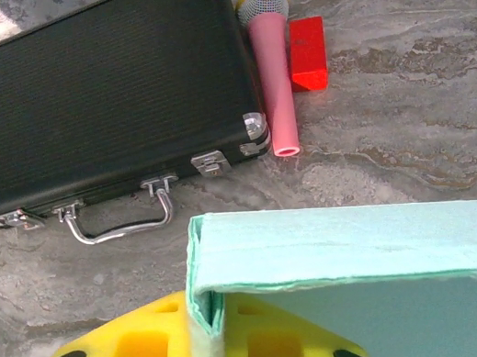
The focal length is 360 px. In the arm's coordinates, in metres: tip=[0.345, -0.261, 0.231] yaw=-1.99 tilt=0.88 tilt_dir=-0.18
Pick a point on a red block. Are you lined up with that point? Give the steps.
Red block: pixel (308, 54)
Going straight down, the gripper lands at: (281, 324)
Offset right in the picture ≈ 0.046 m
Offset up in the picture ≈ 0.220 m
Picture right, in the arm's axes = (cos(yaw), sin(yaw)) = (cos(-1.99), sin(-1.99)) = (-0.407, -0.913)
Picture up, in the arm's axes = (-sin(yaw), cos(yaw)) = (0.913, -0.407)
Move = offset right · picture right + offset up · picture up = 0.046 · (-0.407, -0.913) + 0.220 · (0.913, -0.407) = (0.182, -0.132) m
Goal = tip + move = (0.345, -0.261) + (0.182, -0.132) = (0.527, -0.393) m
Distance to move = √(0.182² + (-0.132)²) = 0.225 m
Lined up (within 0.02 m)? 0.225 ≥ 0.02, so no
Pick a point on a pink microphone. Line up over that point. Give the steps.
Pink microphone: pixel (271, 68)
Going straight down, the gripper lands at: (281, 324)
Offset right in the picture ≈ 0.013 m, after correcting for the viewing angle (in raw pixels, the point is left of the landing spot)
Offset up in the picture ≈ 0.213 m
Picture right, in the arm's axes = (cos(yaw), sin(yaw)) = (cos(-1.99), sin(-1.99)) = (-0.407, -0.913)
Picture up, in the arm's axes = (-sin(yaw), cos(yaw)) = (0.913, -0.407)
Move = offset right · picture right + offset up · picture up = 0.013 · (-0.407, -0.913) + 0.213 · (0.913, -0.407) = (0.189, -0.099) m
Goal = tip + move = (0.345, -0.261) + (0.189, -0.099) = (0.534, -0.360) m
Distance to move = √(0.189² + (-0.099)²) = 0.213 m
Lined up already (within 0.02 m)? 0.213 ≥ 0.02, so no
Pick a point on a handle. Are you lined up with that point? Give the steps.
Handle: pixel (122, 230)
Going straight down, the gripper lands at: (281, 324)
Offset right in the picture ≈ -0.140 m
Offset up in the picture ≈ 0.082 m
Picture right, in the arm's axes = (cos(yaw), sin(yaw)) = (cos(-1.99), sin(-1.99)) = (-0.407, -0.913)
Picture up, in the arm's axes = (-sin(yaw), cos(yaw)) = (0.913, -0.407)
Move = offset right · picture right + offset up · picture up = -0.140 · (-0.407, -0.913) + 0.082 · (0.913, -0.407) = (0.132, 0.094) m
Goal = tip + move = (0.345, -0.261) + (0.132, 0.094) = (0.477, -0.167) m
Distance to move = √(0.132² + 0.094²) = 0.162 m
Lined up (within 0.02 m)? 0.162 ≥ 0.02, so no
